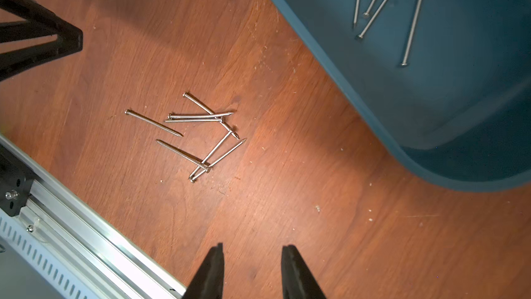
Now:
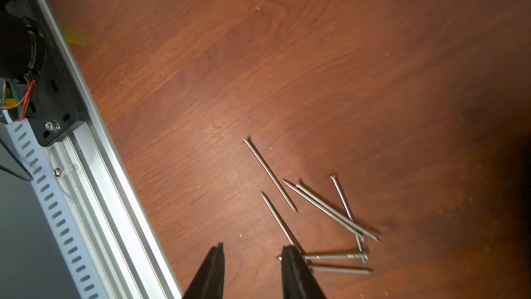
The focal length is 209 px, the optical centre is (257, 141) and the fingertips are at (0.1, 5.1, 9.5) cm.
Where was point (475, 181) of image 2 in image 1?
[260, 34]
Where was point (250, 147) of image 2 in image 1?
[134, 115]
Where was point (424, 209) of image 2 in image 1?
[246, 73]
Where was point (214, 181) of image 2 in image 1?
[127, 155]
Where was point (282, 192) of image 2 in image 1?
[167, 130]
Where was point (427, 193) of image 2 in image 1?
[242, 62]
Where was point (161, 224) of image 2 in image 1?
[112, 215]
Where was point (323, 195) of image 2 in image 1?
[190, 111]
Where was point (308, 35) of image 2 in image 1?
[127, 24]
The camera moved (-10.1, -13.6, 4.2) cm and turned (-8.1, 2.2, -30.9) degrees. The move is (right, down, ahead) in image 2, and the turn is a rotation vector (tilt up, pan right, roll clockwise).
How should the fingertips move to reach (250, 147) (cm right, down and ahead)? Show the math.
In image 1: (134, 115)
Lens distortion: small
Corrected for the turn = (134, 115) rotated by (8.1, -2.2, 30.9) degrees = (158, 18)
Shift in y = 18 - 147 = -129 px
Pixels from centre = 18 - 141 = -123 px
Depth = (focal length · move down - pixels from centre · move ahead) / shift = (209 · (-13.6) - (-123) · 4.2) / (-129) = (-2842.4 - (-516.6)) / (-129) = -2325.8 / (-129) = 18.0 cm
Right of the camera = (x - centre x) · depth / focal length = (250 - 257) · 18.0 / 209 = -0.6 cm
Down from the camera = (y - centre y) · depth / focal length = (147 - 141) · 18.0 / 209 = 0.5 cm
From the fingertips = (right, down, depth) - fingertips = (-0.6, 0.5, 18.0) - (0.1, 5.1, 9.5) = (-0.7, -4.6, 8.5) cm
Would the fingertips close on that exact spot? no
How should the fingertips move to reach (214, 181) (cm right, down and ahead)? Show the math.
In image 1: (127, 155)
Lens distortion: small
Corrected for the turn = (127, 155) rotated by (8.1, -2.2, 30.9) degrees = (132, 52)
Shift in y = 52 - 181 = -129 px
Pixels from centre = 52 - 141 = -89 px
Depth = (focal length · move down - pixels from centre · move ahead) / shift = (209 · (-13.6) - (-89) · 4.2) / (-129) = (-2842.4 - (-373.8)) / (-129) = -2468.6 / (-129) = 19.1 cm
Right of the camera ≈ -3.8 cm
Down from the camera ≈ 3.4 cm
From the fingertips = (right, down, depth) - fingertips = (-3.8, 3.4, 19.1) - (0.1, 5.1, 9.5) = (-3.9, -1.7, 9.6) cm
Would the fingertips close on that exact spot? no
